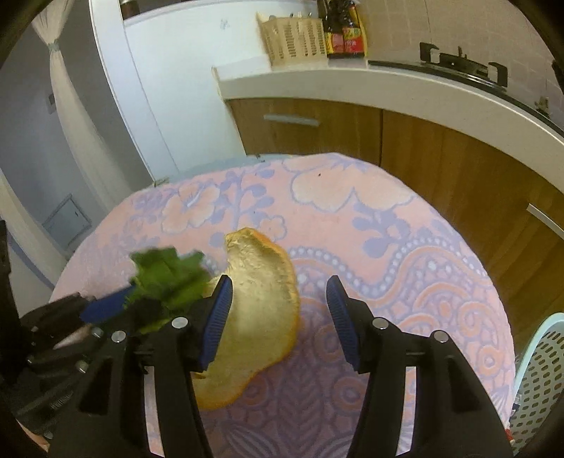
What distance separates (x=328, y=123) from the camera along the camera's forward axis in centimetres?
31.5

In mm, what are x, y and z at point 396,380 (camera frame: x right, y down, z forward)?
(34, 45, 46)

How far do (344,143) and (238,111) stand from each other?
30.0 centimetres

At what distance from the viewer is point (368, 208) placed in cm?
18.3

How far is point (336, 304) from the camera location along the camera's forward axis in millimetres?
99

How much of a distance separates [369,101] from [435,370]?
28.7 cm

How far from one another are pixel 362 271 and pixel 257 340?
0.085 m

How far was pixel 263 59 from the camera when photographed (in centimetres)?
45.4

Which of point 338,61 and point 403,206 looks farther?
point 338,61

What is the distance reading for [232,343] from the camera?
0.114 meters

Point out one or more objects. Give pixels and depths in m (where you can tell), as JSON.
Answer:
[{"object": "kitchen counter", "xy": [387, 85], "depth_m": 0.193}, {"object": "large yellow fruit peel", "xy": [260, 310]}, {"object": "pale perforated plastic basket", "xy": [539, 380]}, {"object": "vegetable", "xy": [169, 278], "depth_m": 0.118}, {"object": "stove", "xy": [458, 67]}, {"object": "wicker basket", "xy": [296, 39]}]

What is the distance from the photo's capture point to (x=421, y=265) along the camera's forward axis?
134 millimetres

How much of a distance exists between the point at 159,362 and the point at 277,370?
8.1 cm

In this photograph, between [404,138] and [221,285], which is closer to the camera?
[221,285]

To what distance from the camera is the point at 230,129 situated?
20.44 inches

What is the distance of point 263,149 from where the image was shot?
1.673 feet

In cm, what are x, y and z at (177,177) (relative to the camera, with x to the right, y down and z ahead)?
(-16.6, -8.3, 31.3)

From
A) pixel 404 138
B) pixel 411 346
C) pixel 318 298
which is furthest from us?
pixel 404 138
